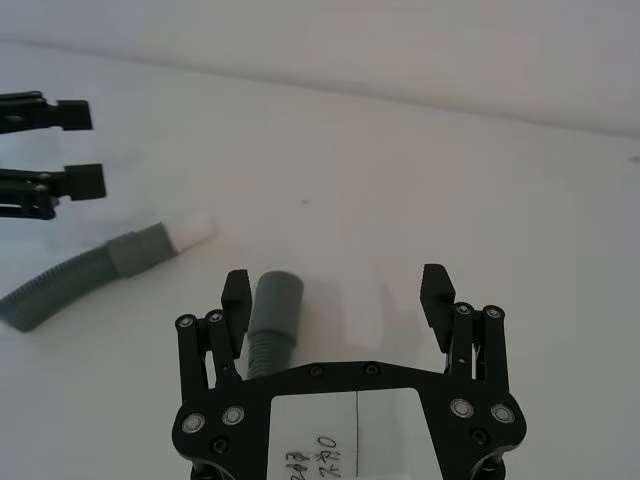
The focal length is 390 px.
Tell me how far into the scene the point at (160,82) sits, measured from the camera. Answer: The camera is 41.2 centimeters from the point at (160,82).
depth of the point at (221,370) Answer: About 13.0 centimeters.
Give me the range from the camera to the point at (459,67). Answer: About 35.7 centimeters from the camera.
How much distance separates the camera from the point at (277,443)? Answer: Approximately 9.6 centimeters.
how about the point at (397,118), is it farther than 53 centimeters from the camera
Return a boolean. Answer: false
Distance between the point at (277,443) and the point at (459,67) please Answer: 36.1 centimeters
